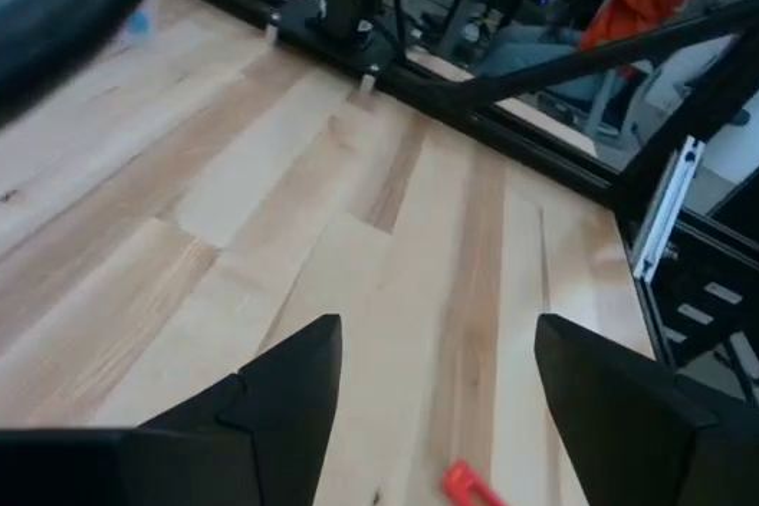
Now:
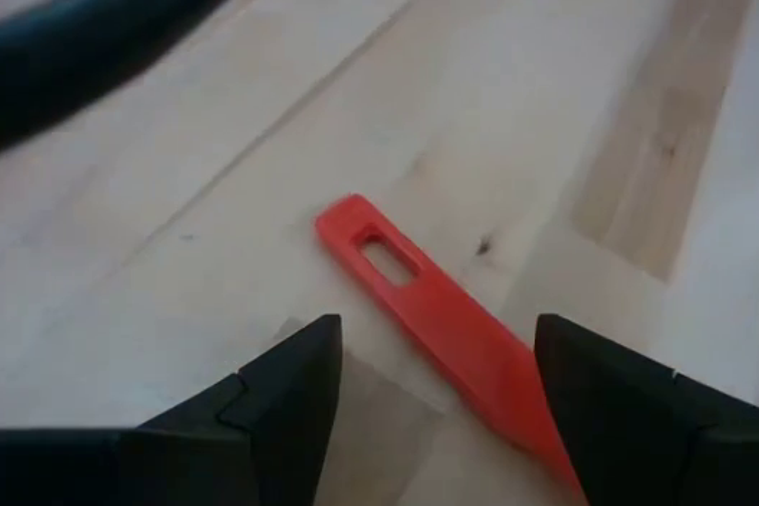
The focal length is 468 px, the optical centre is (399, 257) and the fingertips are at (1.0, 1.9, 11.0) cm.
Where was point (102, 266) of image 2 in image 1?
out of view
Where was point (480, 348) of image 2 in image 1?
out of view
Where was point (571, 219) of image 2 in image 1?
[424, 459]
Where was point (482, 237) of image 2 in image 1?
[375, 489]
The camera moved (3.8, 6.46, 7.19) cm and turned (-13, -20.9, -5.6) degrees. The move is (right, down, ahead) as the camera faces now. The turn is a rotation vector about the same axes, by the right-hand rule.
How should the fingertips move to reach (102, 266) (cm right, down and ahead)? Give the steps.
Match in image 1: out of view, so can't triangulate
Estimated depth ≈ 11.3 cm
Right of the camera = (x - centre x) * depth / focal length = (102 - 399) * 11.3 / 468 = -7.2 cm
Down from the camera = (y - centre y) * depth / focal length = (266 - 257) * 11.3 / 468 = 0.2 cm
From the fingertips = (right, down, depth) - fingertips = (-7.2, 0.2, 11.3) - (1.0, 1.9, 11.0) = (-8.2, -1.7, 0.3) cm
Between the fingers? no
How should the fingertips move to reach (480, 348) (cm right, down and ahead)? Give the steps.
Match in image 1: out of view, so can't triangulate
Estimated depth ≈ 12.0 cm
Right of the camera = (x - centre x) * depth / focal length = (480 - 399) * 12.0 / 468 = 2.1 cm
Down from the camera = (y - centre y) * depth / focal length = (348 - 257) * 12.0 / 468 = 2.3 cm
From the fingertips = (right, down, depth) - fingertips = (2.1, 2.3, 12.0) - (1.0, 1.9, 11.0) = (1.1, 0.4, 1.0) cm
Between the fingers? maybe
